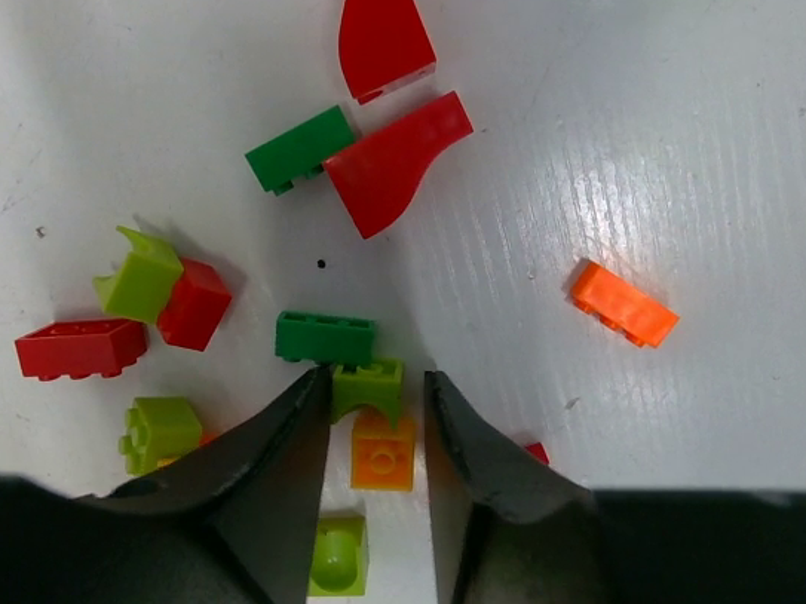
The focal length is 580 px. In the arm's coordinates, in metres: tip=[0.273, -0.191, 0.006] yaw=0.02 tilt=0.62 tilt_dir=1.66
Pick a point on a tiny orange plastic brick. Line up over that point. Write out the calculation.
Tiny orange plastic brick: at (382, 450)
Where the gripper would land: (375, 382)
Error right in the image ≈ 0.003 m
Error up in the image ≈ -0.015 m
Image right, in the arm's axes = (cos(yaw), sin(yaw)) = (cos(0.02), sin(0.02)) = (1.000, 0.020)
Image up, in the arm's axes = (-sin(yaw), cos(yaw)) = (-0.020, 1.000)
Move = error right × image right + error up × image up = 0.003 × (1.000, 0.020) + (-0.015) × (-0.020, 1.000) = (0.003, -0.015) m
New position = tip + move = (0.273, -0.191) + (0.003, -0.015) = (0.276, -0.206) m
Length of the move = √(0.003² + (-0.015)²) = 0.015 m
Lined up before moving (within 0.02 m)? 0.015 < 0.02, so yes
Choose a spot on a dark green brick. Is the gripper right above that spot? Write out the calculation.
Dark green brick: at (297, 153)
Where the gripper would land: (375, 382)
Error right in the image ≈ -0.017 m
Error up in the image ≈ 0.056 m
Image right, in the arm's axes = (cos(yaw), sin(yaw)) = (cos(0.02), sin(0.02)) = (1.000, 0.020)
Image up, in the arm's axes = (-sin(yaw), cos(yaw)) = (-0.020, 1.000)
Move = error right × image right + error up × image up = -0.017 × (1.000, 0.020) + 0.056 × (-0.020, 1.000) = (-0.018, 0.056) m
New position = tip + move = (0.273, -0.191) + (-0.018, 0.056) = (0.255, -0.135) m
Length of the move = √((-0.018)² + 0.056²) = 0.059 m
Lined up (within 0.02 m)? 0.059 ≥ 0.02, so no
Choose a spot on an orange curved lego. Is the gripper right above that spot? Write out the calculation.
Orange curved lego: at (624, 309)
Where the gripper would land: (375, 382)
Error right in the image ≈ 0.060 m
Error up in the image ≈ 0.022 m
Image right, in the arm's axes = (cos(yaw), sin(yaw)) = (cos(0.02), sin(0.02)) = (1.000, 0.020)
Image up, in the arm's axes = (-sin(yaw), cos(yaw)) = (-0.020, 1.000)
Move = error right × image right + error up × image up = 0.060 × (1.000, 0.020) + 0.022 × (-0.020, 1.000) = (0.060, 0.023) m
New position = tip + move = (0.273, -0.191) + (0.060, 0.023) = (0.333, -0.168) m
Length of the move = √(0.060² + 0.023²) = 0.064 m
Lined up (within 0.02 m)? 0.064 ≥ 0.02, so no
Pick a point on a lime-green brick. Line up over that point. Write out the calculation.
Lime-green brick: at (135, 294)
Where the gripper would land: (375, 382)
Error right in the image ≈ -0.054 m
Error up in the image ≈ 0.025 m
Image right, in the arm's axes = (cos(yaw), sin(yaw)) = (cos(0.02), sin(0.02)) = (1.000, 0.020)
Image up, in the arm's axes = (-sin(yaw), cos(yaw)) = (-0.020, 1.000)
Move = error right × image right + error up × image up = -0.054 × (1.000, 0.020) + 0.025 × (-0.020, 1.000) = (-0.054, 0.024) m
New position = tip + move = (0.273, -0.191) + (-0.054, 0.024) = (0.219, -0.167) m
Length of the move = √((-0.054)² + 0.024²) = 0.059 m
Lined up before moving (within 0.02 m)? 0.059 ≥ 0.02, so no
